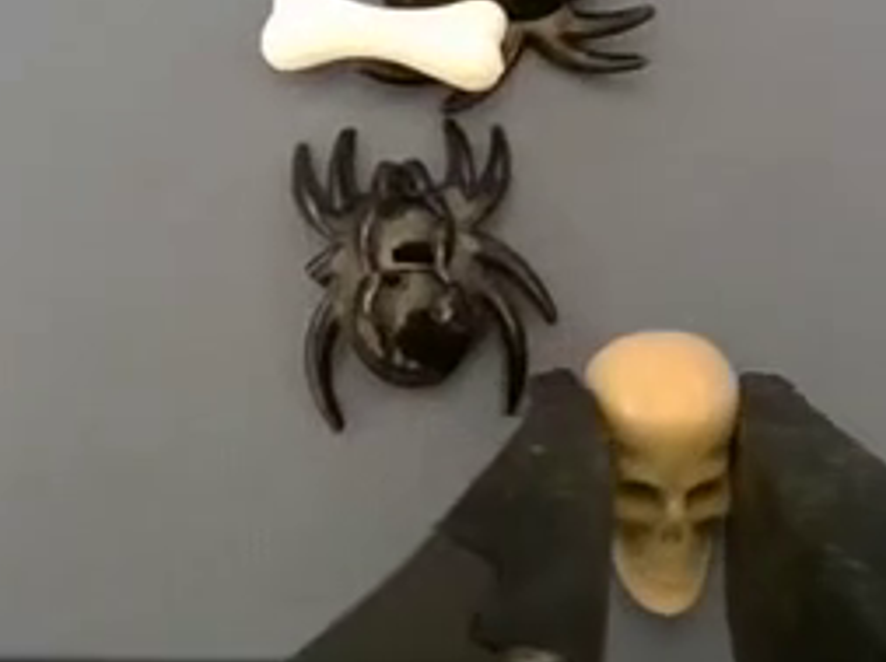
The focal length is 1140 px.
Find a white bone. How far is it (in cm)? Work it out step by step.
Location: (386, 33)
Edge pixels: (269, 22), (509, 48)
Size in the image = √((509 − 269)² + (48 − 22)²) = 241 px
True size ≈ 2.5 cm
Depth = focal length × true size ÷ size in the image = 1140 × 2.5 ÷ 241 = 11.8 cm
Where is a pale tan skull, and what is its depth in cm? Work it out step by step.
Location: (663, 457)
Edge pixels: (654, 333), (696, 600)
Size in the image = √((696 − 654)² + (600 − 333)²) = 270 px
True size ≈ 2.5 cm
Depth = focal length × true size ÷ size in the image = 1140 × 2.5 ÷ 270 = 10.6 cm
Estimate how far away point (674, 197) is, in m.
0.116
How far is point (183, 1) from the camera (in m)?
0.119
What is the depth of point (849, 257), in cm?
11.5
